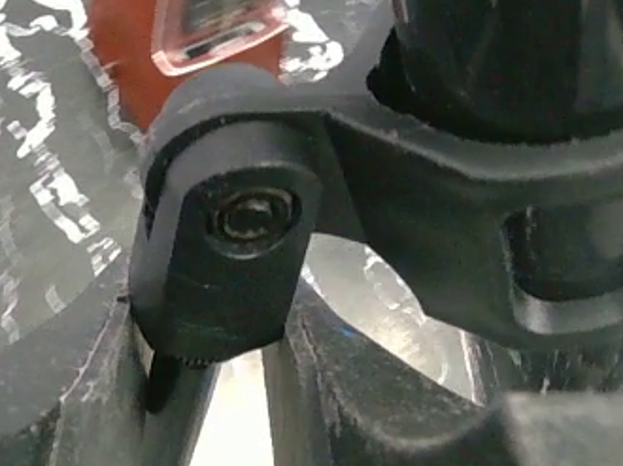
**Give me the range from the camera to the surface at (325, 116). Answer in millimeters. Digits only.**
86

**Can you measure the surface at (178, 36) to the surface at (325, 116)? Answer in millimeters. Digits only.**
310

**In terms of distance from the camera, does the surface at (620, 14) exceed the surface at (31, 268)? Reply YES or NO.**
NO

**Which sits in front relative to the camera, the surface at (157, 287) or the surface at (40, 263)?**
surface at (157, 287)

**how far away is the surface at (157, 55) from the camera in this shot
Answer in millimeters. Digits only.**
377

**How far away from the viewer does the surface at (178, 36) sit? Answer in millimeters. Digits only.**
374

